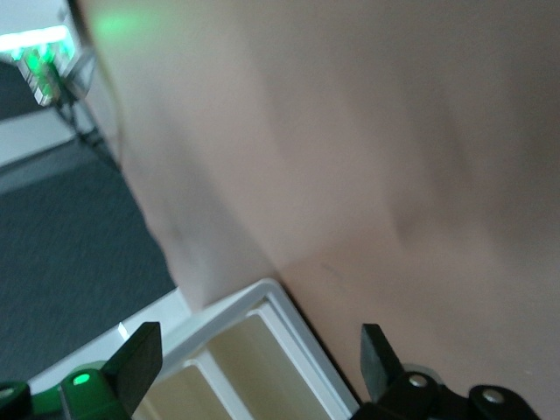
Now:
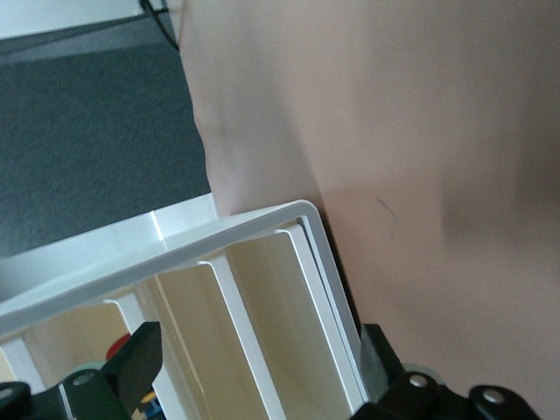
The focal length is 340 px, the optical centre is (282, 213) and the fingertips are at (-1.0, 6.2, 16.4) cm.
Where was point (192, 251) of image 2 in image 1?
[177, 354]
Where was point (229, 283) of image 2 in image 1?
[220, 380]
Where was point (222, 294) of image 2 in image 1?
[216, 394]
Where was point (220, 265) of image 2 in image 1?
[206, 363]
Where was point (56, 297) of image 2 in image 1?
out of view
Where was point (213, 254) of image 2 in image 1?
[197, 352]
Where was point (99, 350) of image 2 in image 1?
out of view
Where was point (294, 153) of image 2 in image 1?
[246, 241]
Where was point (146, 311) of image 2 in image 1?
out of view
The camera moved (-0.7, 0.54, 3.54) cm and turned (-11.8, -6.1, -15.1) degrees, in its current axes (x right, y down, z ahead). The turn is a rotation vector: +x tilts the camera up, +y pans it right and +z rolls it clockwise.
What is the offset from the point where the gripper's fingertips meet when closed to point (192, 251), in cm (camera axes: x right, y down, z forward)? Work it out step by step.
Match in image 1: (177, 354)
Lens distortion: small
With the camera's turn undone = (177, 354) rotated by (11.8, 6.1, 15.1) degrees = (198, 251)
Disparity in x = 198 - 192 = 6 px, too small to triangulate
Estimated depth: about 23.4 cm
Right of the camera = (x - centre x) * depth / focal length = (192 - 282) * 23.4 / 340 = -6.2 cm
Down from the camera = (y - centre y) * depth / focal length = (251 - 213) * 23.4 / 340 = 2.6 cm
From the fingertips = (right, down, depth) - fingertips = (-6.2, 2.6, 23.4) - (-1.0, 6.2, 16.4) = (-5.2, -3.6, 7.0) cm
Between the fingers? no
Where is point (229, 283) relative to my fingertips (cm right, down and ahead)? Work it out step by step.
Match in image 1: (220, 380)
Lens distortion: small
With the camera's turn undone = (220, 380) rotated by (11.8, 6.1, 15.1) degrees = (231, 284)
Disparity in x = 231 - 229 = 2 px, too small to triangulate
Estimated depth: about 25.1 cm
Right of the camera = (x - centre x) * depth / focal length = (229 - 282) * 25.1 / 340 = -3.9 cm
Down from the camera = (y - centre y) * depth / focal length = (283 - 213) * 25.1 / 340 = 5.2 cm
From the fingertips = (right, down, depth) - fingertips = (-3.9, 5.2, 25.1) - (-1.0, 6.2, 16.4) = (-2.9, -1.0, 8.7) cm
Between the fingers? no
